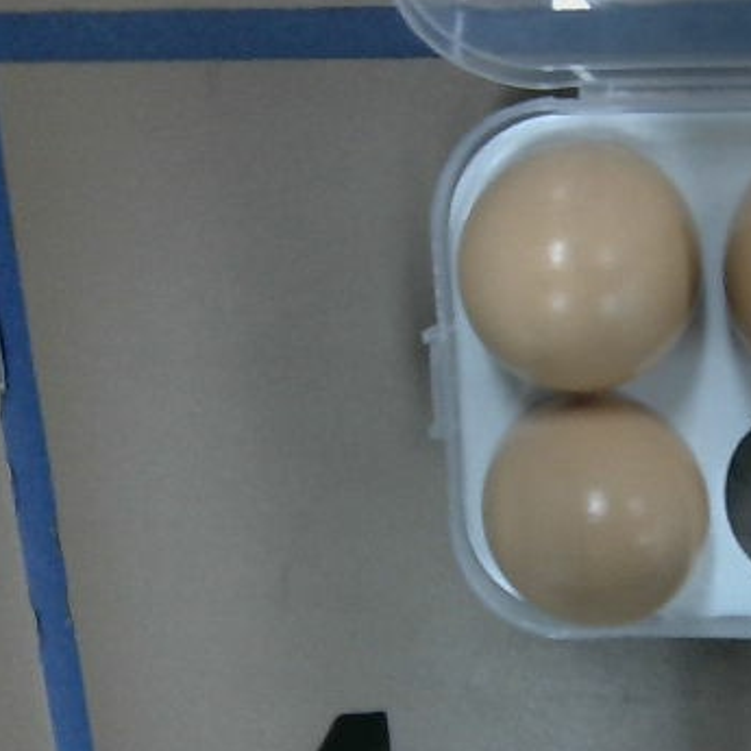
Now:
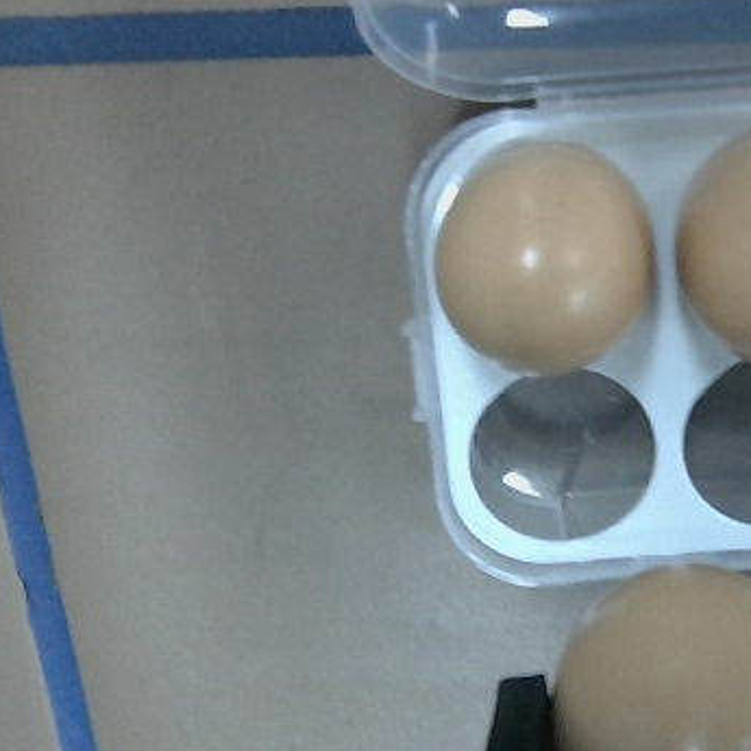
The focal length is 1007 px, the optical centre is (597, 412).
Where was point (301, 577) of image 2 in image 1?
[321, 619]
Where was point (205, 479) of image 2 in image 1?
[226, 507]
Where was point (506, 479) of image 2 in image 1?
moved
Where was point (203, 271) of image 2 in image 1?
[238, 282]
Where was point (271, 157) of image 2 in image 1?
[314, 164]
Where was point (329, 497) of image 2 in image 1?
[356, 532]
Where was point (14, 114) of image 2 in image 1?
[56, 112]
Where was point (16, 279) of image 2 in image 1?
[46, 285]
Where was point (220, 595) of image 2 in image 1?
[235, 634]
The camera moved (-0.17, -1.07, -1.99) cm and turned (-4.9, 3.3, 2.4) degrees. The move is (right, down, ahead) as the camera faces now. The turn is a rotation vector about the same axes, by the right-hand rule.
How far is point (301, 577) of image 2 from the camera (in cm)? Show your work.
Match in image 1: (321, 619)
Lens distortion: small
Without the rotation = (321, 619) rotated by (4.9, -3.3, -2.4) degrees = (269, 546)
Shift in x = 269 − 301 = -32 px
Pixels from centre = 269 − 597 = -328 px
Depth = (focal length × move right − pixels from centre × move ahead) / shift = (1007 × (-0.17) − (-328) × (-1.99)) / (-32) = (-171.19 − 652.72) / (-32) = -823.91 / (-32) = 25.7 cm
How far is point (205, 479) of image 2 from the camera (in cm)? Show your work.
Match in image 1: (226, 507)
Lens distortion: small
Without the rotation = (226, 507) rotated by (4.9, -3.3, -2.4) degrees = (163, 439)
Shift in x = 163 − 205 = -42 px
Pixels from centre = 163 − 597 = -434 px
Depth = (focal length × move right − pixels from centre × move ahead) / shift = (1007 × (-0.17) − (-434) × (-1.99)) / (-42) = (-171.19 − 863.66) / (-42) = -1034.85 / (-42) = 24.6 cm
